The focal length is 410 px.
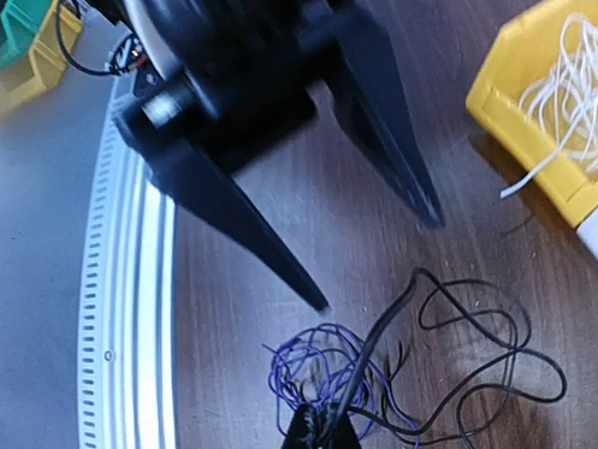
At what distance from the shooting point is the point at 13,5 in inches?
17.63

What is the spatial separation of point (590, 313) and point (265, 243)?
22.9cm

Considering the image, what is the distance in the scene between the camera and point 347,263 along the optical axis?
29.9 centimetres

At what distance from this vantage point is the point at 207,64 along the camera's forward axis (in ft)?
0.421

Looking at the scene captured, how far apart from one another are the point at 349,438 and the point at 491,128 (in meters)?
0.244

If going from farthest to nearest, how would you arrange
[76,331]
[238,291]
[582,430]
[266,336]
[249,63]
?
1. [76,331]
2. [238,291]
3. [266,336]
4. [582,430]
5. [249,63]

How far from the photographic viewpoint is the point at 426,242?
28.1 centimetres

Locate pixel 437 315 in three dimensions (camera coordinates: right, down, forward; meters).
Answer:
(0.094, 0.063, 0.263)

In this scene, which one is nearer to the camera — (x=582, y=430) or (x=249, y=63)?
(x=249, y=63)

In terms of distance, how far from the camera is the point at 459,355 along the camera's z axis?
0.249m

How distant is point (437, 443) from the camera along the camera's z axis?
0.235 m

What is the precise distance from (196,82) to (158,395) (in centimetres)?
28.9

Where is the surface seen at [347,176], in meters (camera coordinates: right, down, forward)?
(0.038, -0.038, 0.321)

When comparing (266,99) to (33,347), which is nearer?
(266,99)

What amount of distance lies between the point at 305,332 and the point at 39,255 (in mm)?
361

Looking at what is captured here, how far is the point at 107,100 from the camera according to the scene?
480mm

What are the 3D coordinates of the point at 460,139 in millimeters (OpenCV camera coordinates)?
(124, -65, 294)

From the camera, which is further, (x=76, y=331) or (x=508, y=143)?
(x=76, y=331)

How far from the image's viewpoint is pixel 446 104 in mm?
307

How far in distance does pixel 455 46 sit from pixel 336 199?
17.6 centimetres

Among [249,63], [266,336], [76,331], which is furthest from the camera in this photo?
[76,331]

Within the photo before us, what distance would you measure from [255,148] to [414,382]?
18.7cm

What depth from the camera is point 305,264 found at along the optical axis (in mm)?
311
